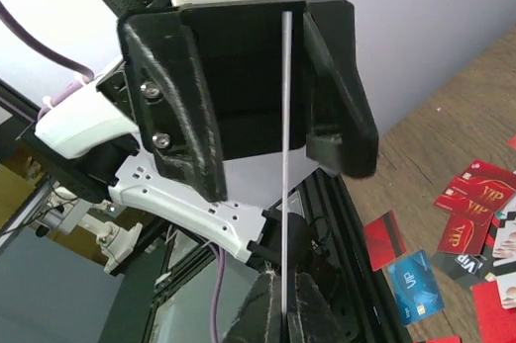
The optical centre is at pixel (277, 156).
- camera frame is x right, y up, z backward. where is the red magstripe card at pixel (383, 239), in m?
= (0.150, -0.118, -0.545)
